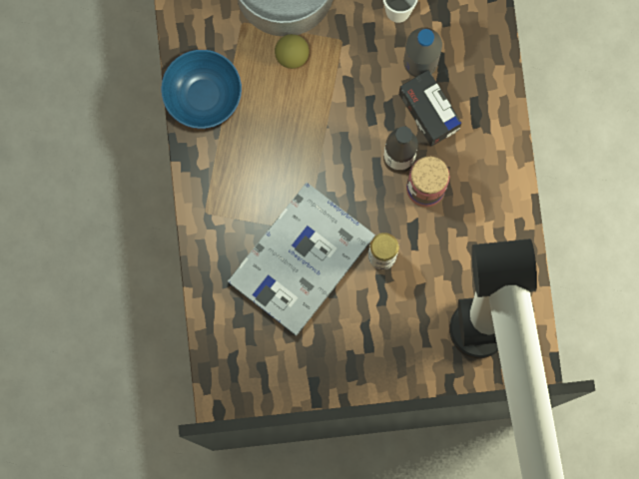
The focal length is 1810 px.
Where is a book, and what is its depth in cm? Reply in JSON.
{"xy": [301, 258], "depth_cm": 345.5}
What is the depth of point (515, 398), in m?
2.903
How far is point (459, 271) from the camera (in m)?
3.475
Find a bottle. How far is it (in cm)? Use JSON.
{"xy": [400, 150], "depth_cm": 333.3}
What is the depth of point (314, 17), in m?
3.460
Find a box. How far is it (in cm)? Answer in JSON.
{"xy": [429, 108], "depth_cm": 345.0}
